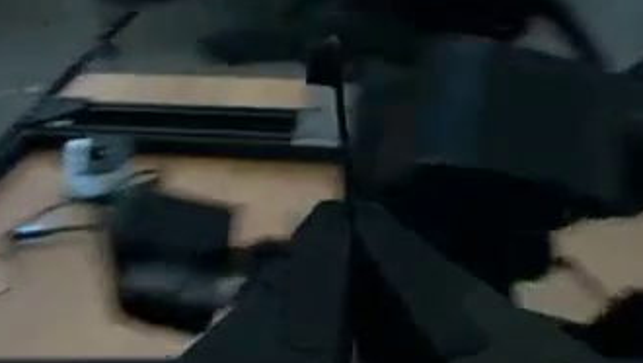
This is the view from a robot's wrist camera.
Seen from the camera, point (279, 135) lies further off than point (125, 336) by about 18.5 cm.
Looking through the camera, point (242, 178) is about 59.1 cm away.
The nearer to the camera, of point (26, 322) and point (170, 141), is point (26, 322).
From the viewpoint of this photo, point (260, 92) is 72.3 cm away.
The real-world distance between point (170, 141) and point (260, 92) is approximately 14.3 cm.
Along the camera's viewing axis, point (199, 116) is 65.9 cm out.
